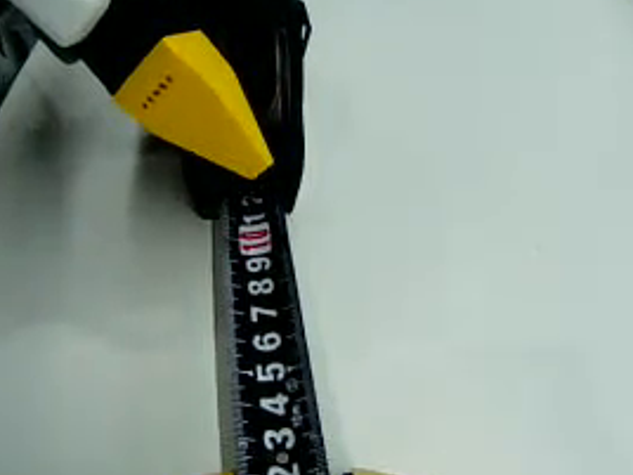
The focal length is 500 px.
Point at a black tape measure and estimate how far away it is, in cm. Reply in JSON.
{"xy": [270, 414], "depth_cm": 12.4}
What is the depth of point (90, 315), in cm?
16.4
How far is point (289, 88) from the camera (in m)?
0.160
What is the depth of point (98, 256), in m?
0.180
